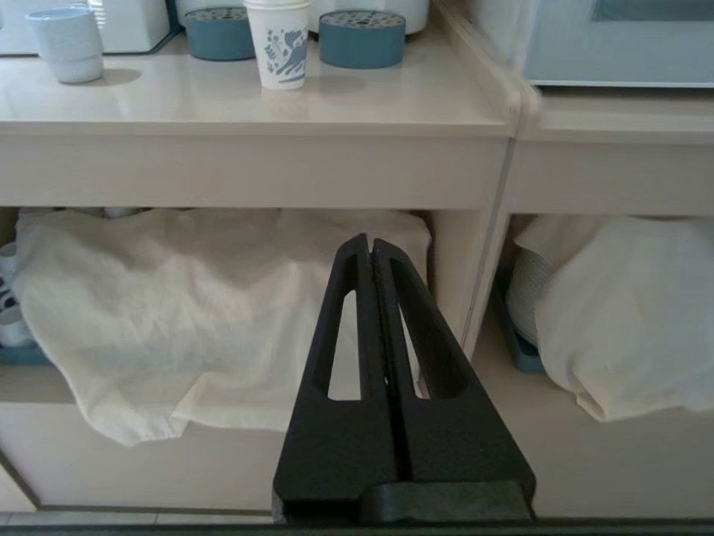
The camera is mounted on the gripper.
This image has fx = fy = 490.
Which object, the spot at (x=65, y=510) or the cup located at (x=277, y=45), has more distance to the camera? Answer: The spot at (x=65, y=510)
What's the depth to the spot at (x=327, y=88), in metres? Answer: Around 0.578 m
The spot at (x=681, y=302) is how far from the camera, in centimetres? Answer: Around 77.6 cm
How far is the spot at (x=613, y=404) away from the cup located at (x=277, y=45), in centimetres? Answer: Around 73.9 cm
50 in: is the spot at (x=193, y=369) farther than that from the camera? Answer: No
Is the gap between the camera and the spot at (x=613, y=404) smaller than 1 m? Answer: Yes
